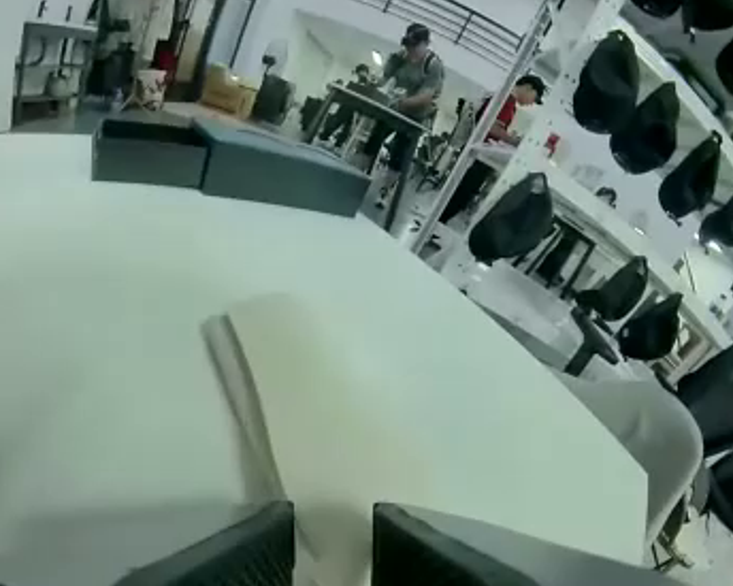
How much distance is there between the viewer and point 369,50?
224.40 inches

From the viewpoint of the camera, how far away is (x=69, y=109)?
2.011 meters

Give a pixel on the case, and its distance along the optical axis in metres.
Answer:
[269, 386], 0.156 metres

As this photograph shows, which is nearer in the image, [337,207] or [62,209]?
[62,209]

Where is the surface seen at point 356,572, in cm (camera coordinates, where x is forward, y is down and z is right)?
(10.1, 11.3, -0.1)

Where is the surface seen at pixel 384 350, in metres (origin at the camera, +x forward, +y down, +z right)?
(0.264, 0.047, 0.016)

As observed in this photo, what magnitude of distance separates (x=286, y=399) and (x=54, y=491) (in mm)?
115

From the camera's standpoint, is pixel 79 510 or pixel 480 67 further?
pixel 480 67

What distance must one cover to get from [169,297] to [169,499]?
0.142m

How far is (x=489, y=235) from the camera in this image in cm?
81.6

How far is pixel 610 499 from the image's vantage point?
0.232 metres

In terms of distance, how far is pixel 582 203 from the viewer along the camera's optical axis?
2.636 feet

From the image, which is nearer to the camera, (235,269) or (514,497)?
(514,497)

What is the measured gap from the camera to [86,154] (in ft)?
1.101

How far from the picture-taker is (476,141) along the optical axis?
1270 millimetres

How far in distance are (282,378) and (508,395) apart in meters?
0.236

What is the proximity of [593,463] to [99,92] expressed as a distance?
13.475 feet

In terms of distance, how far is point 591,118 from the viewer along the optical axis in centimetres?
68.1
